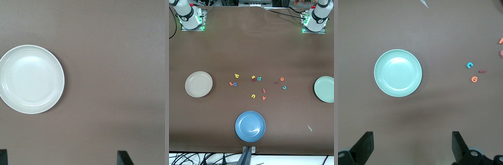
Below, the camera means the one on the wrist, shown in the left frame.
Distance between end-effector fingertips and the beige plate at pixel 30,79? I estimate 0.413 metres.
